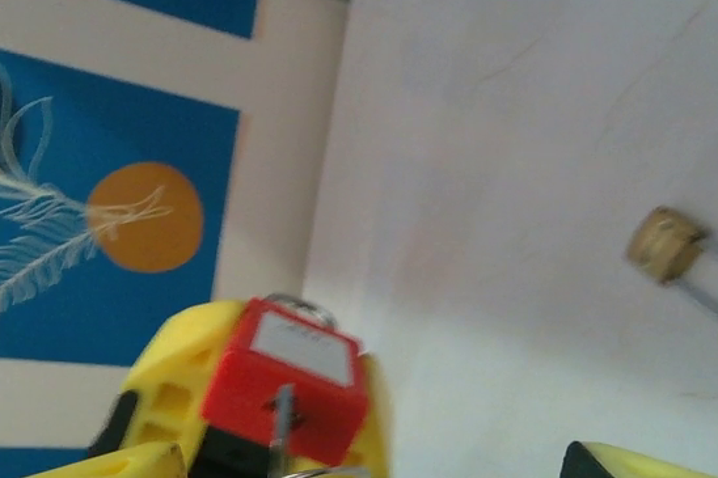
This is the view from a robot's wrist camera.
(1) If the camera fired its flash, would the small brass padlock at <666, 245> catch less of that light than the red safety padlock at <286, 377>?
Solution: yes
(2) Which direction, left or right in the image, do you nudge the small brass padlock at <666, 245> to move it farther from the key at <283, 415>?
Solution: right
(3) If a background remover erased everything farther away than the nearer of the small brass padlock at <666, 245> and the red safety padlock at <286, 377>, would the small brass padlock at <666, 245> be erased?
Solution: yes
(4) If only the small brass padlock at <666, 245> can be moved, which way, right or left, should it go in the camera image to line up with the gripper?
Solution: left
(5) If the photo is revealed on screen with a downward wipe, which of the key at <283, 415> or the small brass padlock at <666, 245> shows up first?
Solution: the small brass padlock
